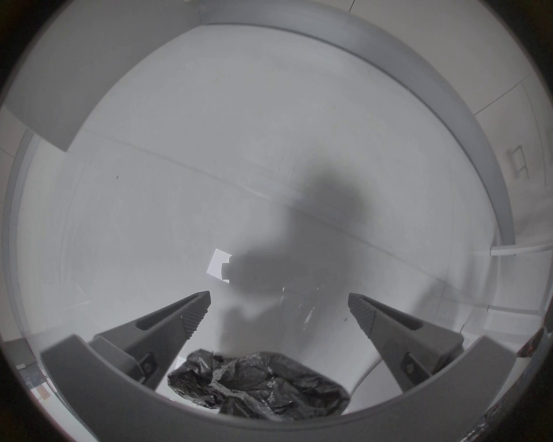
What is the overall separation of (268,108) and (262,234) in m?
0.15

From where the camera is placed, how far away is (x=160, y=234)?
131mm

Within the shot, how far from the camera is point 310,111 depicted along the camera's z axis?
6.48 inches

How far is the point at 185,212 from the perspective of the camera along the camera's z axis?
0.14m

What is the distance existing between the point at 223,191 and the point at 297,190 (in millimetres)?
76

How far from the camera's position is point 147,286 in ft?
0.40

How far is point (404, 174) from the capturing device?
170 millimetres

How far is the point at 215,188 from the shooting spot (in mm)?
143

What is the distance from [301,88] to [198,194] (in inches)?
8.06

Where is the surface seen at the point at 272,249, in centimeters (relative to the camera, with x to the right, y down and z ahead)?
(-0.3, 2.7, 14.2)

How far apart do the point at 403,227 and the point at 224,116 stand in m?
0.27

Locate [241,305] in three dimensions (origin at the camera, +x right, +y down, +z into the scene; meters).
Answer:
(-0.034, 0.082, 0.133)

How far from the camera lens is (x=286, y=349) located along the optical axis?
0.431ft

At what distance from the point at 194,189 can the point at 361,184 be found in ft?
0.61

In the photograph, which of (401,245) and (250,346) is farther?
(401,245)

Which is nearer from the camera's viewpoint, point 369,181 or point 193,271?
point 193,271

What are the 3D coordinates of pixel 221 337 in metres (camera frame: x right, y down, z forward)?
(-0.056, 0.120, 0.124)

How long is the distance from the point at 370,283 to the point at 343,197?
10.5 centimetres

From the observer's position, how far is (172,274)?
0.420 ft

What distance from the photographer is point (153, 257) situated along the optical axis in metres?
0.13
